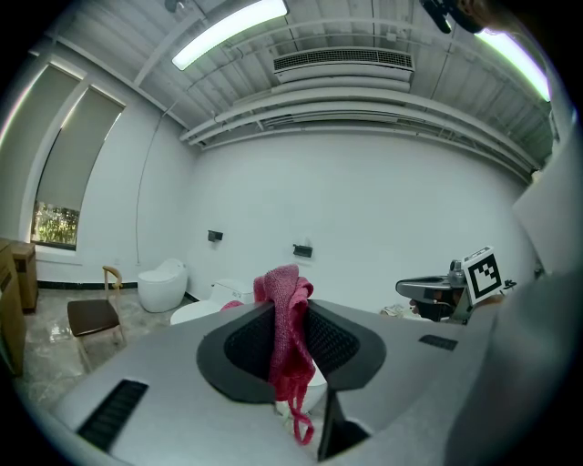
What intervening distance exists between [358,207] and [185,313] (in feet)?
5.442

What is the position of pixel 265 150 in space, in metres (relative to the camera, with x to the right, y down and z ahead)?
(-0.288, -1.068, 1.560)

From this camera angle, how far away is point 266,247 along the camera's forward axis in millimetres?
1388

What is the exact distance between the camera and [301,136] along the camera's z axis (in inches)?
56.30

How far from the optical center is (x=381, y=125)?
3.597ft

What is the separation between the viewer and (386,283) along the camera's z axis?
999mm

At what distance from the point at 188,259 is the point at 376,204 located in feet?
8.101

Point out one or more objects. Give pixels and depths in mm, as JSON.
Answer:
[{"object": "pink cloth", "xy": [290, 319], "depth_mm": 86}]

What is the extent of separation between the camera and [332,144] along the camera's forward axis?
4.262 ft

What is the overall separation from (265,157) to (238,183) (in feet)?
1.553

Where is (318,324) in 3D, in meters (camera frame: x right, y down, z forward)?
(0.020, 0.059, 0.080)

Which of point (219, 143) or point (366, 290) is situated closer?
point (366, 290)

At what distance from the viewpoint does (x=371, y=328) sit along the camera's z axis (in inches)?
2.36

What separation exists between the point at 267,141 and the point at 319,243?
4.764ft

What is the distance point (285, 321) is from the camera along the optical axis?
8.7 cm

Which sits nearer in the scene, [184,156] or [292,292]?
[292,292]

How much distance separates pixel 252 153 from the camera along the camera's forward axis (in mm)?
1618

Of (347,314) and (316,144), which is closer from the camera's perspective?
(347,314)
